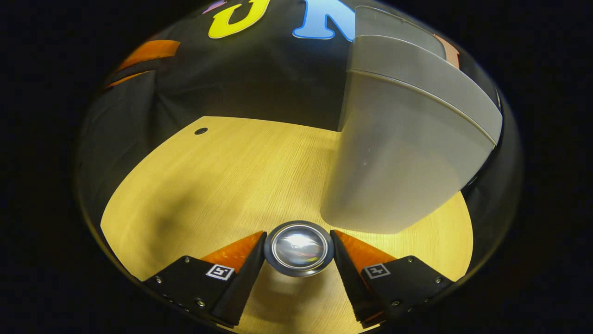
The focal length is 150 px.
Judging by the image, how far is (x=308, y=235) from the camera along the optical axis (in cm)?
11.8

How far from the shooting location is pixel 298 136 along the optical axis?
0.445 m

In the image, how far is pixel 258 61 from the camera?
33.2cm

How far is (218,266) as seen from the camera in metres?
0.067

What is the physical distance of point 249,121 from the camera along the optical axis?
20.25 inches

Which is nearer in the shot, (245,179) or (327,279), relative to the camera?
(327,279)

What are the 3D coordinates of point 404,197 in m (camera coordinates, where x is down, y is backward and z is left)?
(0.036, -0.144, -0.130)

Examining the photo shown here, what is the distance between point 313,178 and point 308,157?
80mm

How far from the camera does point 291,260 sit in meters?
0.101

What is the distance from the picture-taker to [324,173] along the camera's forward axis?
33.7 centimetres

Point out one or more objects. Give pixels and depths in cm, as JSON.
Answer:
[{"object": "counter", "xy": [222, 176], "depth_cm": 30.6}, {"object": "garbage bin", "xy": [394, 153], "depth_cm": 11.4}]

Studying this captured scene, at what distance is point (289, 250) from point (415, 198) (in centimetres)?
16.1

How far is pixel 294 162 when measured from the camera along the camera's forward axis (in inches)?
14.10

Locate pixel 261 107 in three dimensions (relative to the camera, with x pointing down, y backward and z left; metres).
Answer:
(-0.263, -0.483, 0.134)

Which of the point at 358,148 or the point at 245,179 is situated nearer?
the point at 358,148

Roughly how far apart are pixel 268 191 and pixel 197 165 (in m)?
0.217

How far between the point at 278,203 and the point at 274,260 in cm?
16.8

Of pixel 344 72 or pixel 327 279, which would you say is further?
pixel 344 72
